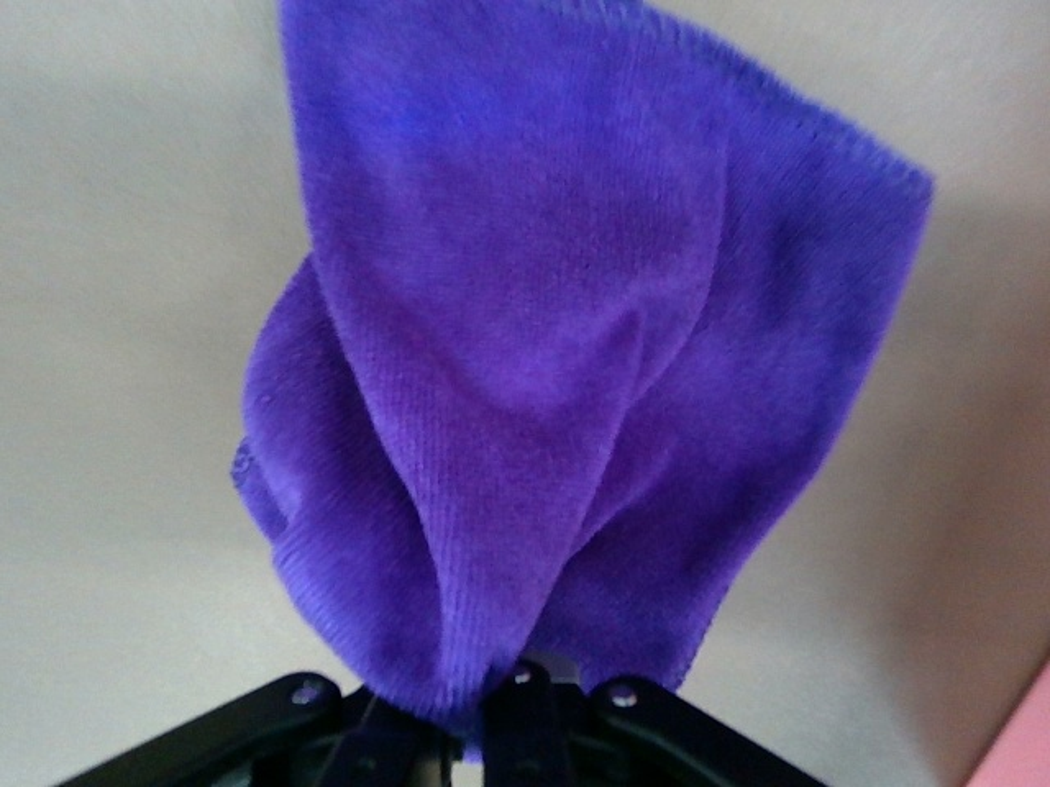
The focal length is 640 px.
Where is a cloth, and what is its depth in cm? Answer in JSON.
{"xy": [563, 353], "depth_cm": 12.9}
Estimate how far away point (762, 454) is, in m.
0.15
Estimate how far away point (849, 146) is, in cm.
13.4
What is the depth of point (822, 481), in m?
0.18
